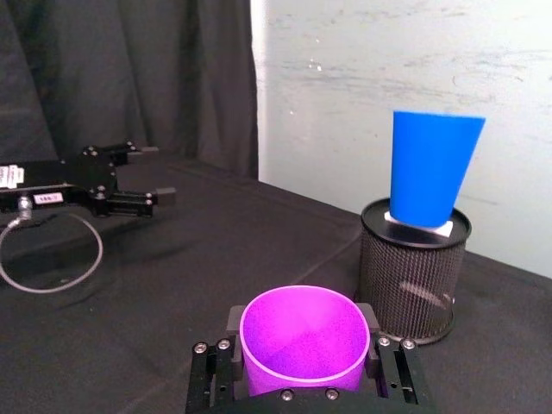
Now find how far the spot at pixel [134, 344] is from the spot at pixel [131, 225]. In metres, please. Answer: 0.234 m
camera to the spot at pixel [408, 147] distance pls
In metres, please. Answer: 0.239 m
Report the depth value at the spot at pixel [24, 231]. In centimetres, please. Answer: 46.8 cm
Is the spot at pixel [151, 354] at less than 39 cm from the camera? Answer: Yes
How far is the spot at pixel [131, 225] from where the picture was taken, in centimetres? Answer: 48.4 cm
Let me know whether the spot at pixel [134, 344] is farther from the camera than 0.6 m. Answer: No
